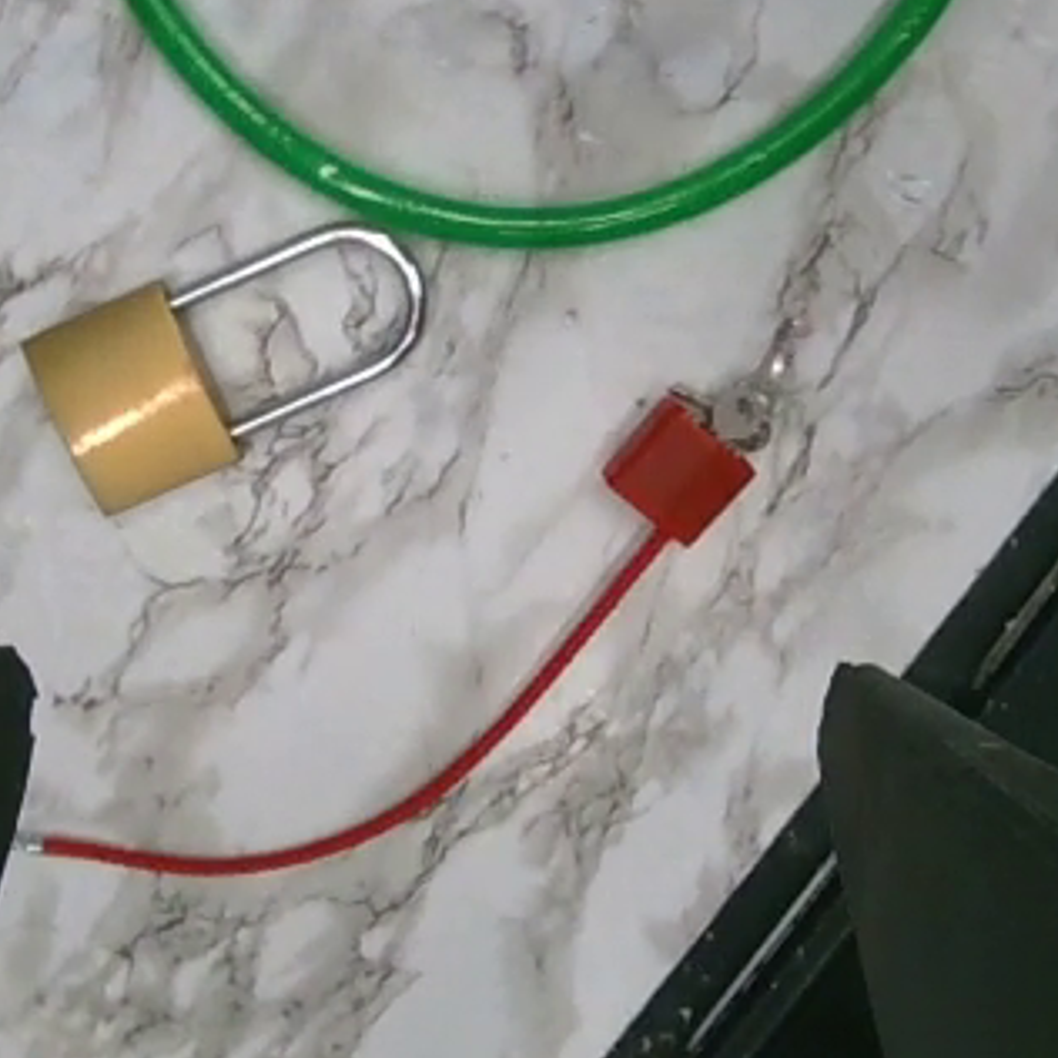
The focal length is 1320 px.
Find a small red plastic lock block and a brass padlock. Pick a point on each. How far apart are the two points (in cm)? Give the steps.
Small red plastic lock block: pixel (677, 467), depth ≈ 37.6 cm
Brass padlock: pixel (118, 373), depth ≈ 37.4 cm
Offset across the image ≈ 16.2 cm
Depth offset = 37.6 - 37.4 = 0.2 cm
Total distance = √(offset across the image² + depth offset²) = √(16.2² + 0.2²) = 16.2 cm
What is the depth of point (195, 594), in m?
0.409
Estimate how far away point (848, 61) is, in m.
0.365
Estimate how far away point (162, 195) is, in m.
0.377
